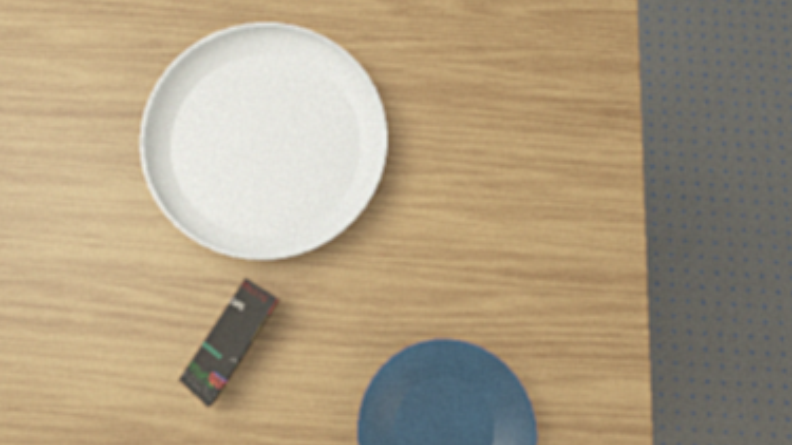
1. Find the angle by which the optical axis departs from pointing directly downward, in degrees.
11
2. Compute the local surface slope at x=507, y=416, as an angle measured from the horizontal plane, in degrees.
23
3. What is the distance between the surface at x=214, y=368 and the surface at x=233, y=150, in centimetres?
24.1
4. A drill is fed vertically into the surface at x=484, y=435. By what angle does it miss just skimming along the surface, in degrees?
88
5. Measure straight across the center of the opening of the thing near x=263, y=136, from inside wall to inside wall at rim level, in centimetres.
26.8
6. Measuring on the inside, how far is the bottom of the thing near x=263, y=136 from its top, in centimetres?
2.8
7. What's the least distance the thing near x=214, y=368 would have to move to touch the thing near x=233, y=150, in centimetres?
2.9
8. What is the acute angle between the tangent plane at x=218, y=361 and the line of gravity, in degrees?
51
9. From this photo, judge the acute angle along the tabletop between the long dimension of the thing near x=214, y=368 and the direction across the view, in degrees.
59
